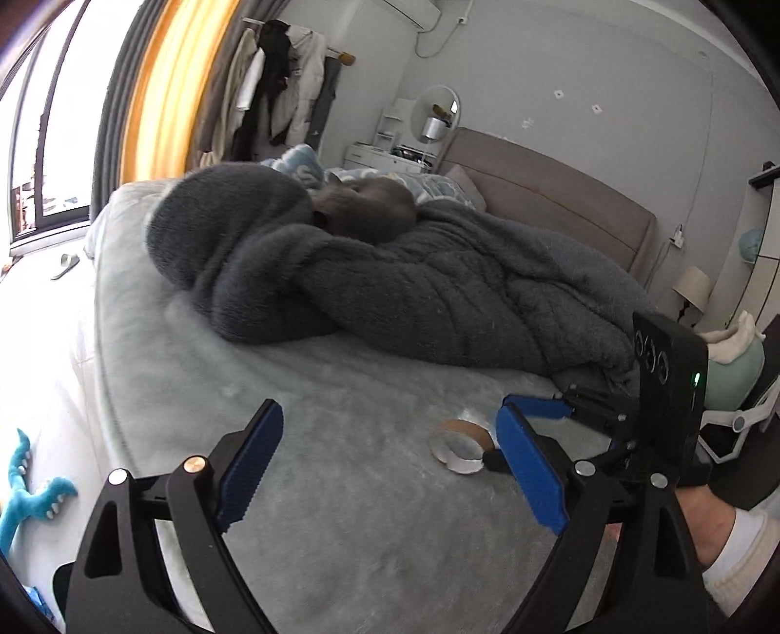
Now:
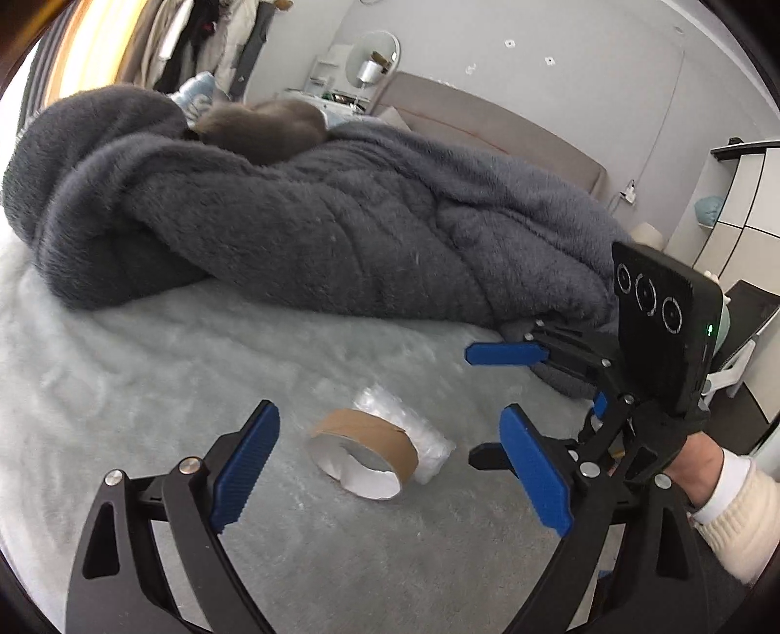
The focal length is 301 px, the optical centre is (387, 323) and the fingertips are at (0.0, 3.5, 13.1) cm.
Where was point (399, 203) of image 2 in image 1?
[480, 281]
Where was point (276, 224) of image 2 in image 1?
[401, 299]
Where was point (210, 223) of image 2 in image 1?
[363, 299]
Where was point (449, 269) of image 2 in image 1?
[515, 332]
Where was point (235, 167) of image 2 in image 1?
[369, 254]
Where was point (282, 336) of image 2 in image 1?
[401, 376]
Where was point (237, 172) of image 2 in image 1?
[371, 259]
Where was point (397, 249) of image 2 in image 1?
[479, 318]
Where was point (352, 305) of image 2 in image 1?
[447, 357]
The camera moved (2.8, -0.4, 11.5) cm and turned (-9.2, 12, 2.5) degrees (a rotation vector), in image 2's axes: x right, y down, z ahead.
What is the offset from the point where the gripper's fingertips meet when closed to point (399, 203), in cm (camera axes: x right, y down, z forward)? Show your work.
Same point in image 1: (480, 281)
Lens distortion: too large to triangulate
Estimated depth ≈ 31.0 cm
Right of the camera ≈ 1.3 cm
Down from the camera ≈ -13.1 cm
Offset = (right, down, depth) - fingertips = (1.3, -13.1, 31.0) - (0.0, 3.5, 13.1) = (1.3, -16.6, 17.9) cm
Would closing now pinch that exact spot? no
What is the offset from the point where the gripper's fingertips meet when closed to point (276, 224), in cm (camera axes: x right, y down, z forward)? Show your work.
Same point in image 1: (401, 299)
Lens distortion: too large to triangulate
Estimated depth ≈ 20.2 cm
Right of the camera ≈ -8.2 cm
Down from the camera ≈ -7.3 cm
Offset = (right, down, depth) - fingertips = (-8.2, -7.3, 20.2) - (0.0, 3.5, 13.1) = (-8.2, -10.8, 7.1) cm
Would closing now pinch that exact spot? no
